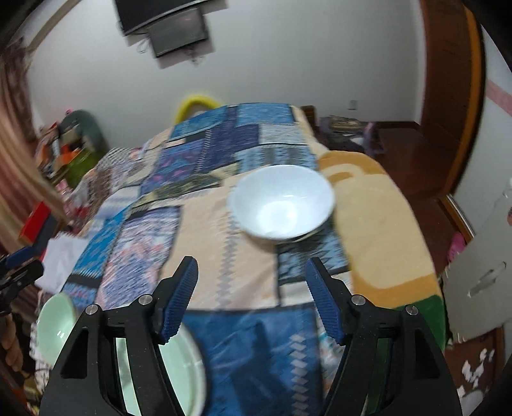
Looking at the white bowl, how wide is it? In millimetres, please. No need to be exact. Write numbers in words. Answer: One hundred forty-five millimetres.
What's the distance to the green plate from the camera position? In millimetres, please. No need to be exact. Write numbers in words. Answer: One hundred fifty-nine millimetres.
Distance, the white bowl seen at x=282, y=201 to the green plate seen at x=172, y=367? In millimetres, please. No need to be exact. Write numbers in words. Answer: Two hundred eighty-two millimetres.
